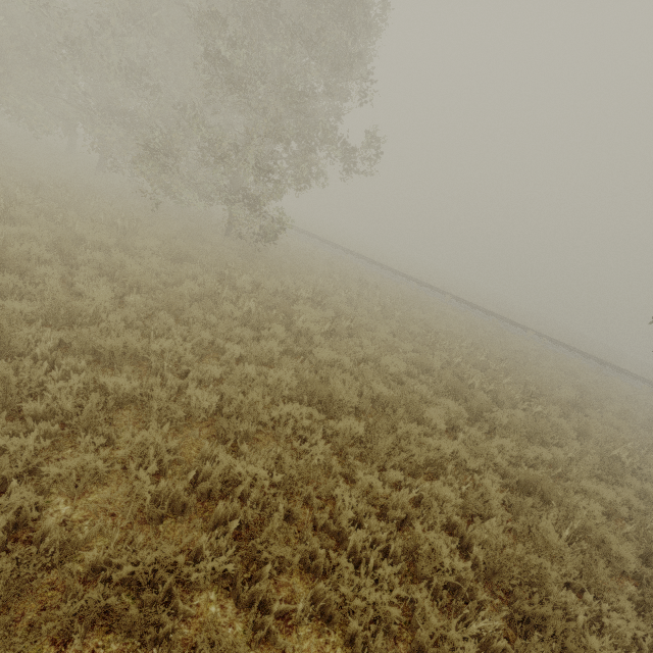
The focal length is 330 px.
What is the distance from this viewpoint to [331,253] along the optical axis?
24.9 metres

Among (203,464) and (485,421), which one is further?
(485,421)

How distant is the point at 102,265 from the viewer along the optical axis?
7914 mm

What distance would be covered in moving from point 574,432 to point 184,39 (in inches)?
842

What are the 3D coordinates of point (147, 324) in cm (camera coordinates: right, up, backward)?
(-359, 3, -655)

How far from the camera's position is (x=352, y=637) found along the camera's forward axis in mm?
3072

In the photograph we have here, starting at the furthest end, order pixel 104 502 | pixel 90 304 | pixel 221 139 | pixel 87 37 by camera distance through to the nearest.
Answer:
pixel 87 37, pixel 221 139, pixel 90 304, pixel 104 502

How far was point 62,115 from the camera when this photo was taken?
15.8 metres

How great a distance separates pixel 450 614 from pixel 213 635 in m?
2.73

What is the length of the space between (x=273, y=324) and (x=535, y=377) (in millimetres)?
11799

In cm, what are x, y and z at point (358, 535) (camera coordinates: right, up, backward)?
(37, -242, -378)

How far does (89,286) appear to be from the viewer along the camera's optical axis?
6664 millimetres

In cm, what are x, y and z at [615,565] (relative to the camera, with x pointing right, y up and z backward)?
(452, -374, -511)

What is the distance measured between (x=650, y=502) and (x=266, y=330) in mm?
9653

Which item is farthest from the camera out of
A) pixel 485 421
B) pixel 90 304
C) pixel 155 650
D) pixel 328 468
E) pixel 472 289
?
pixel 472 289

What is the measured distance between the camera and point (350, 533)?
3.92m

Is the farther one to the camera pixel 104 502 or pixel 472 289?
pixel 472 289

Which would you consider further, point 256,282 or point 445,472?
point 256,282

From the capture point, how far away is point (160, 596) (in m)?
2.75

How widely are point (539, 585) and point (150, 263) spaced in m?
10.4

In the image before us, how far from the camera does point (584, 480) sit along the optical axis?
7266mm
